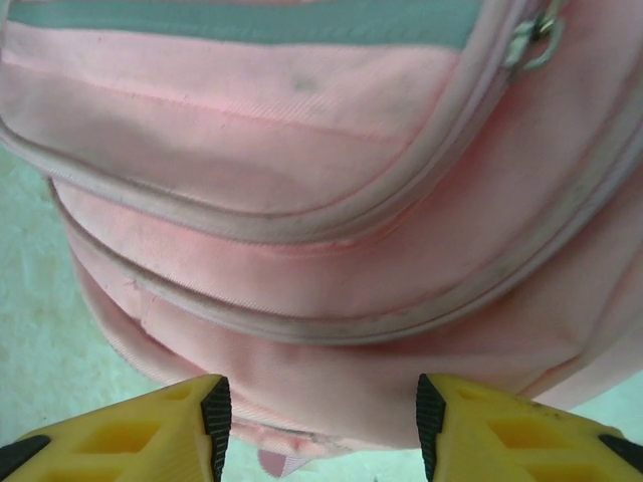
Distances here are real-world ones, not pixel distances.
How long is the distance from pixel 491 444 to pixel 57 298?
412 mm

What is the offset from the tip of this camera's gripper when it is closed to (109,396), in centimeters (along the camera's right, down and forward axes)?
(-17.9, 9.1, 23.6)

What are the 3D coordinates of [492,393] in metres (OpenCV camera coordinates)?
(0.034, 0.029, 0.077)

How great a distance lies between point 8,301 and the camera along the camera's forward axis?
421 millimetres

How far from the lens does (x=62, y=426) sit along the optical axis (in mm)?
67

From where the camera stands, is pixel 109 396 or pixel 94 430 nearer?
pixel 94 430

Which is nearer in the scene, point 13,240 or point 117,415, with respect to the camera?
point 117,415

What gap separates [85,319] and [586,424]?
14.83 inches

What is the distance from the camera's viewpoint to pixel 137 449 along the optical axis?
0.072 metres

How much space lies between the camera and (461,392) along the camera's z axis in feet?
0.259

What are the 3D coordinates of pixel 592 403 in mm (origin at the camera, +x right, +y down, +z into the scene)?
(108, 63, 156)

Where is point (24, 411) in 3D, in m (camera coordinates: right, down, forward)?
(-0.308, 0.172, 0.406)

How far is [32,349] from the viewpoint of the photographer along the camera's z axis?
0.395m

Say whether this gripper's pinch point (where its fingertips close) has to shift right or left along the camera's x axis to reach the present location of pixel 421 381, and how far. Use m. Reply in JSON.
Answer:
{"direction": "right", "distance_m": 0.021}

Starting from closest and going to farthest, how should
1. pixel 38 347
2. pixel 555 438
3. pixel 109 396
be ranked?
pixel 555 438
pixel 109 396
pixel 38 347

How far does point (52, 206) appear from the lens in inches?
14.50

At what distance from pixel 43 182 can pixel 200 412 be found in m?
0.399

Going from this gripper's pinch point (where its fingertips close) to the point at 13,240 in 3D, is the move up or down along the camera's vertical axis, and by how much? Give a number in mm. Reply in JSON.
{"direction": "up", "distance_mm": 40}

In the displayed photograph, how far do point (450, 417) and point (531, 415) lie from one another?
14 millimetres

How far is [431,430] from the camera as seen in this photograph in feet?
0.266

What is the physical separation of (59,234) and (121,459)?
1.224 feet

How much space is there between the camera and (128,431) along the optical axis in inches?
2.80

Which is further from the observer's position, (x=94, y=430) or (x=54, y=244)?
(x=54, y=244)

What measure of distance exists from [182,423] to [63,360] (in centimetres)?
37.5

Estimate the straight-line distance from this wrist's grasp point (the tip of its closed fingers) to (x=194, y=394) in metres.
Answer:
0.030

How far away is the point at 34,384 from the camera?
0.394 metres

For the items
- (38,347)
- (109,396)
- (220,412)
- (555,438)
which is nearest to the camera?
(555,438)
